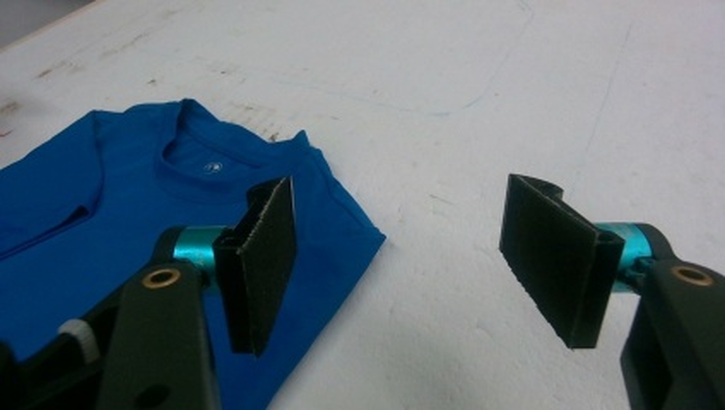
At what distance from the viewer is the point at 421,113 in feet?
0.830

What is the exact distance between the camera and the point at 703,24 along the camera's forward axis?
26.3cm

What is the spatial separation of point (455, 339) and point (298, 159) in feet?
0.445

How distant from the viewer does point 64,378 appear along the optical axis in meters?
0.058

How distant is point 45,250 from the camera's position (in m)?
0.222

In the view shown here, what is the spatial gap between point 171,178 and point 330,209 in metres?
0.119

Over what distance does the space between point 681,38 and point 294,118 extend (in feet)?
0.911

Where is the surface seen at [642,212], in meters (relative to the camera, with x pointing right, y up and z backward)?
(0.135, -0.004, -0.178)

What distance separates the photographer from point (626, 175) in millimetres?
193

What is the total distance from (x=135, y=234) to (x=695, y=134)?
12.76 inches

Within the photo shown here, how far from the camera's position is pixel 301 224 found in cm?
20.2

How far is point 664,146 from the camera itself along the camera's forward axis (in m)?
0.201

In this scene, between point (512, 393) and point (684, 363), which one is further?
point (512, 393)

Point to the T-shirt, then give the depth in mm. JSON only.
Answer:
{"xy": [110, 205], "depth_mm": 241}

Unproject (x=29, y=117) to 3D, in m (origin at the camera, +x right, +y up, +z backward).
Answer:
(-0.317, 0.084, -0.353)

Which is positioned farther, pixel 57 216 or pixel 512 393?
pixel 57 216

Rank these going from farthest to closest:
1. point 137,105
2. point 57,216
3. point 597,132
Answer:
point 137,105, point 57,216, point 597,132

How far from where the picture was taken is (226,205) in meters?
0.223
